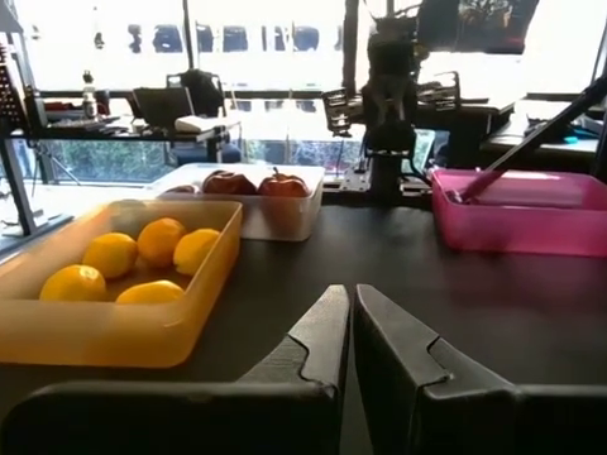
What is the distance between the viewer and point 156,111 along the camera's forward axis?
2339mm

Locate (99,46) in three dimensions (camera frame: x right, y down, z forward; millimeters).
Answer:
(-1689, -1501, 3422)

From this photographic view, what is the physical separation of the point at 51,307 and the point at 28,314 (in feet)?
0.07

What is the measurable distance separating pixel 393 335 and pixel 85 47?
4.15m

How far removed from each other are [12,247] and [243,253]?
2.97 m

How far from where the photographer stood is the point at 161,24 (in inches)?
132.40

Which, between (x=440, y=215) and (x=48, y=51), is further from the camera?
(x=48, y=51)

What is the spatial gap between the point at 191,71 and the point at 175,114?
0.90 meters

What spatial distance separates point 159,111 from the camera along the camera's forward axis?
2339mm

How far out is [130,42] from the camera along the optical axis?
11.226ft

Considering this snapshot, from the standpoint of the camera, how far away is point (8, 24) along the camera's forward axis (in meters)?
2.90

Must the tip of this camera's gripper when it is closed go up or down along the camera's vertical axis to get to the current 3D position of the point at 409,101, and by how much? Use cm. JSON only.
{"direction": "up", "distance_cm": 19.7}

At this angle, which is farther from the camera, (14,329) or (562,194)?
(562,194)

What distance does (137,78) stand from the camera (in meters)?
3.50

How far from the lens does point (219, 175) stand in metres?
0.61

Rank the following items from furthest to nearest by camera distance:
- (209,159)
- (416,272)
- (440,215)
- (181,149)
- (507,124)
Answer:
(181,149) → (209,159) → (507,124) → (440,215) → (416,272)

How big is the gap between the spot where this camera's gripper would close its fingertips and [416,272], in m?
0.42

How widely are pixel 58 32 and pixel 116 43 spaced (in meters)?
0.50

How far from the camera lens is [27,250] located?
0.42 metres

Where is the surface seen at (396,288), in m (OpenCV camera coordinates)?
(0.108, 0.071, 0.472)

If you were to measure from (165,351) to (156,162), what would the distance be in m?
3.58

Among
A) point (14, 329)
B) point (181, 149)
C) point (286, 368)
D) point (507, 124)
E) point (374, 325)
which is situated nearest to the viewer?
point (286, 368)

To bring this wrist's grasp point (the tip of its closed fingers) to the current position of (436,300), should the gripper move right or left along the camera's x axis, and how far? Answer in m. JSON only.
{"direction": "right", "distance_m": 0.134}

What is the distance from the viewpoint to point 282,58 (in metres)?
3.32

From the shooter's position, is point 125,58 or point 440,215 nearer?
point 440,215

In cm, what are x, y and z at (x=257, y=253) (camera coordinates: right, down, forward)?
(-6.3, 3.6, 56.6)

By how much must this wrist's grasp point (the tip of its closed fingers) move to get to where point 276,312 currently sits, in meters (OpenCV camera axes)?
(-0.041, 0.069, 0.319)
